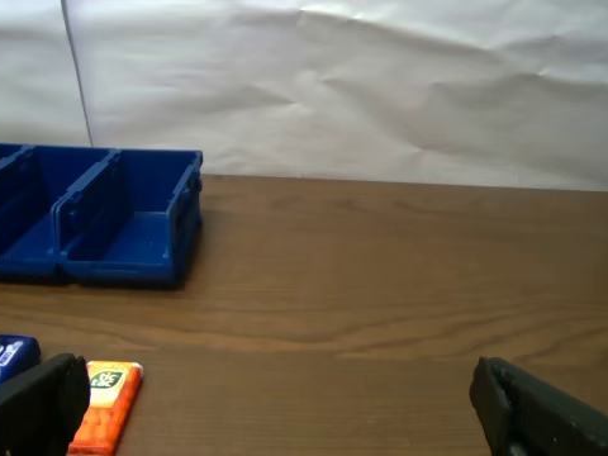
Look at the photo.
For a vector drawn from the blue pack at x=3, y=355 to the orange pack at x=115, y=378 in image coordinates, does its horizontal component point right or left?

right

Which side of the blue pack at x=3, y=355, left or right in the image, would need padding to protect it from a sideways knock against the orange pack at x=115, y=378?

right

